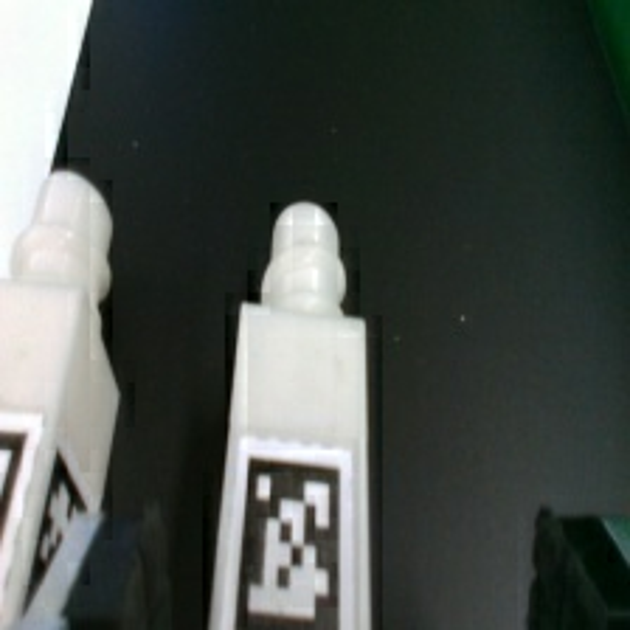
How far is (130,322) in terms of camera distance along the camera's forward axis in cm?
13.7

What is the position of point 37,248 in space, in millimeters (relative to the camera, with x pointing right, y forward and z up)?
(-71, 113, 9)

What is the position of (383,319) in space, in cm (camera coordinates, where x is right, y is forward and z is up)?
(2.1, 14.5, -0.2)

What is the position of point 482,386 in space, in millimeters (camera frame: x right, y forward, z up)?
(51, 140, -14)

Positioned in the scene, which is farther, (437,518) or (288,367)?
(437,518)

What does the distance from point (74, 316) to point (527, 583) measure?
0.120 metres

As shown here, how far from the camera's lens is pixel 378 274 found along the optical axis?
151mm

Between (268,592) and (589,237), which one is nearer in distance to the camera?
(268,592)

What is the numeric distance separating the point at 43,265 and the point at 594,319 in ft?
0.552

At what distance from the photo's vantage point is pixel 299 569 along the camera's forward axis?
0.284 ft

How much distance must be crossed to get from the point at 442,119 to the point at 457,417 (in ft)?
0.253

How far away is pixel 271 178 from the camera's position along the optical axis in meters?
0.162

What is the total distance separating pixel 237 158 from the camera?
0.538ft

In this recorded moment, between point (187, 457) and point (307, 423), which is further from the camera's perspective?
point (187, 457)

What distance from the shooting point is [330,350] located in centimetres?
10.4

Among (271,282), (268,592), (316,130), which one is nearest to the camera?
(268,592)

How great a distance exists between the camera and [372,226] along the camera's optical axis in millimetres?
158

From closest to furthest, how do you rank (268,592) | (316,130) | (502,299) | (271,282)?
1. (268,592)
2. (271,282)
3. (502,299)
4. (316,130)

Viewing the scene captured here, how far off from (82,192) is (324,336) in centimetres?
7.2

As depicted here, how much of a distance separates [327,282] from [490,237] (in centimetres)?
7.5

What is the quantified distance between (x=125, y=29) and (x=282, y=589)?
0.506 feet

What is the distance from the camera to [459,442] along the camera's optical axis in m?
0.132

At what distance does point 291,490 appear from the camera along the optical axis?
0.092 meters
